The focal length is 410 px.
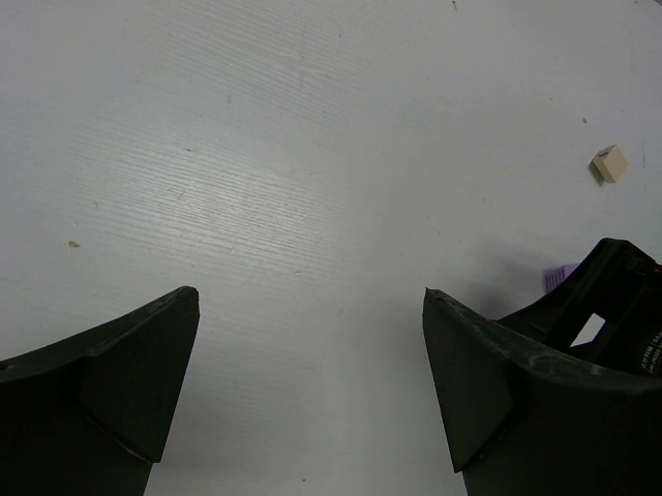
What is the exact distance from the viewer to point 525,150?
0.427 meters

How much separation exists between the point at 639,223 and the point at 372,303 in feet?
1.256

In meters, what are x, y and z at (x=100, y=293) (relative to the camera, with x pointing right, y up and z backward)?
(-0.150, -0.028, -0.271)

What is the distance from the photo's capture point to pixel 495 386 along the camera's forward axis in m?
0.086

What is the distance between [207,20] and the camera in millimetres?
310

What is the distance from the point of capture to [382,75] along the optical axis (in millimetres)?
366

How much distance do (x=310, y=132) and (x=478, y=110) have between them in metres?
0.185

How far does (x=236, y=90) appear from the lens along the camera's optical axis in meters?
0.315

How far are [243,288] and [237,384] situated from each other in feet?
0.234

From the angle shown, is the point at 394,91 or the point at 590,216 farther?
the point at 590,216

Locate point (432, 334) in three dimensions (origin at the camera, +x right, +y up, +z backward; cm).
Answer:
(3.7, -2.8, -13.6)

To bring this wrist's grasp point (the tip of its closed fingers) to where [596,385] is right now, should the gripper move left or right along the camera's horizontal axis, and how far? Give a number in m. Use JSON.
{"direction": "right", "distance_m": 0.045}

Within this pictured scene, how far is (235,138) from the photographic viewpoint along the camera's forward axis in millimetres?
312

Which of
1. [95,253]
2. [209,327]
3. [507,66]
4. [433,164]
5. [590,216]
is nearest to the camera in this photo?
[95,253]

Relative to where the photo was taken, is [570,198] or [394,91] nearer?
[394,91]

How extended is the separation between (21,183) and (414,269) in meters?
0.302

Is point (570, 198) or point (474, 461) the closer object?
point (474, 461)

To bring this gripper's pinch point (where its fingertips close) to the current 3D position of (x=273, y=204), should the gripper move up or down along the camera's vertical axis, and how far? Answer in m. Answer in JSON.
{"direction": "up", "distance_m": 0.054}

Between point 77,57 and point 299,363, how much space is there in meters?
0.271

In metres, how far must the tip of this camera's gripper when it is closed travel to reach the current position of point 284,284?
0.172

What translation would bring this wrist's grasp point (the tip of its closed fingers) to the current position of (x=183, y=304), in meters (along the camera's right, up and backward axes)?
(-0.041, -0.001, 0.015)

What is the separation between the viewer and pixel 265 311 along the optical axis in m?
0.312

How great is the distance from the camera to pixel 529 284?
0.416 m

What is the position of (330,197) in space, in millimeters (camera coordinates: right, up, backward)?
(6, 45, -339)

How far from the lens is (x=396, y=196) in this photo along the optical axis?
363mm

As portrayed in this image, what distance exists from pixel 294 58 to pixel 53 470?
0.331 metres

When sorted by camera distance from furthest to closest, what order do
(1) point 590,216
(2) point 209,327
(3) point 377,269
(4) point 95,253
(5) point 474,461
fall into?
(1) point 590,216 > (3) point 377,269 > (2) point 209,327 > (4) point 95,253 > (5) point 474,461
